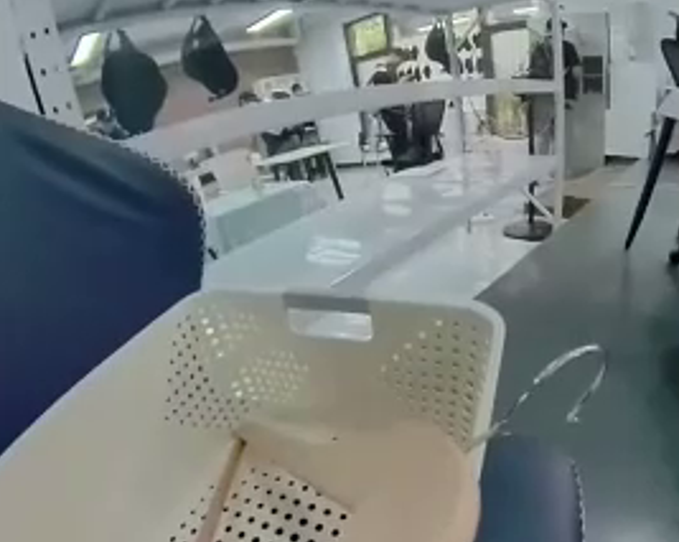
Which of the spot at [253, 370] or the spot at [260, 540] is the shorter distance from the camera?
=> spot at [260, 540]
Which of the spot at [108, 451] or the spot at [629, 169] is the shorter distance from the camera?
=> spot at [108, 451]
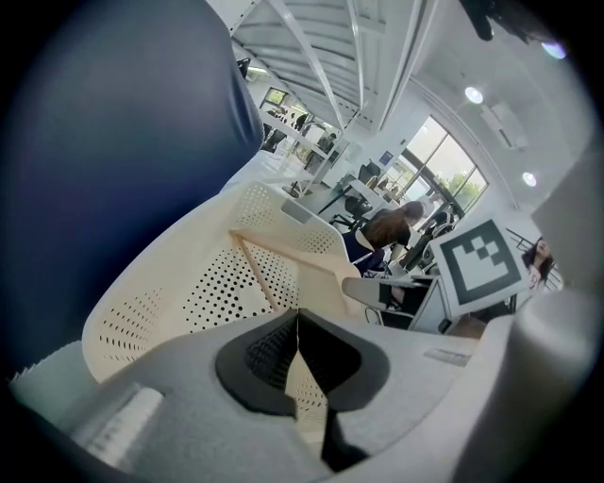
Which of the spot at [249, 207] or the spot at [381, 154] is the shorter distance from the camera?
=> spot at [249, 207]
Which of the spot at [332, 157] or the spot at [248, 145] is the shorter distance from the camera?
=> spot at [248, 145]
